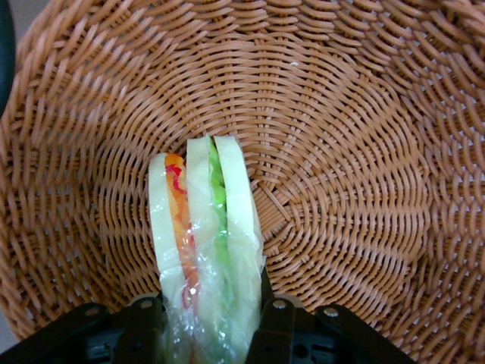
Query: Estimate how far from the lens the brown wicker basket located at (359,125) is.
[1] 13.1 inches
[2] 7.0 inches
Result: 2
